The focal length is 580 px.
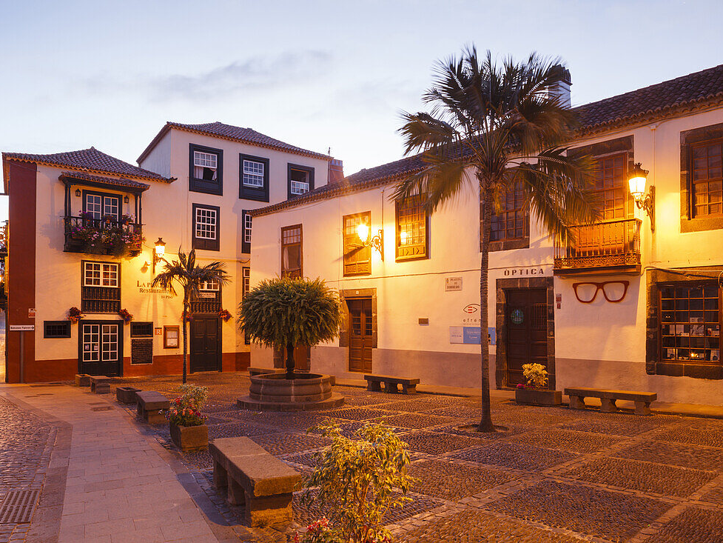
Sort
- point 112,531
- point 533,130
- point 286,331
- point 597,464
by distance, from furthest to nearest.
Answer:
point 286,331 > point 533,130 > point 597,464 > point 112,531

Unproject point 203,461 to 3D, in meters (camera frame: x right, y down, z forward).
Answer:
(-2.16, 2.58, 7.82)

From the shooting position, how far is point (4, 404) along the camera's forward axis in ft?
48.1

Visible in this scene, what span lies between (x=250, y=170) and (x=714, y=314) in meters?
20.2

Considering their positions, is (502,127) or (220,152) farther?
(220,152)

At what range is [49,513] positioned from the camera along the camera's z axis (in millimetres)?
5709

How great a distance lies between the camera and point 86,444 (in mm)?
9153

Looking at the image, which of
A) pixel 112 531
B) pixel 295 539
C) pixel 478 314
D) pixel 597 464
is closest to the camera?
pixel 295 539

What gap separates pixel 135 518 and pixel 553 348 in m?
11.7

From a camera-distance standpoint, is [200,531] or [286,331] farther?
[286,331]

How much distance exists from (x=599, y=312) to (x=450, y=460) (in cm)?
765

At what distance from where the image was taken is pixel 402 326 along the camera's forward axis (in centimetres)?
1865

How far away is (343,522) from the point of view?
3.76 metres

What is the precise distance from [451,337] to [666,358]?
5804 millimetres

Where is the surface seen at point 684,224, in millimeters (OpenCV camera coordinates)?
(6922, -999, 12593)

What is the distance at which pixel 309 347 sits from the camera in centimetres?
2236

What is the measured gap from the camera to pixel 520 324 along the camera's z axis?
15.8 meters

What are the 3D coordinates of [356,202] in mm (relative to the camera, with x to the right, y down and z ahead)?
(-188, -2451, 20627)

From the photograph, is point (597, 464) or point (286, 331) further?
point (286, 331)

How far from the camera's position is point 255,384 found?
44.0 feet

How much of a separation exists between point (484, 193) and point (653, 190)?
16.1 feet

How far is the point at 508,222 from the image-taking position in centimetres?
1608

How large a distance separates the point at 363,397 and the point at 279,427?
5.07m
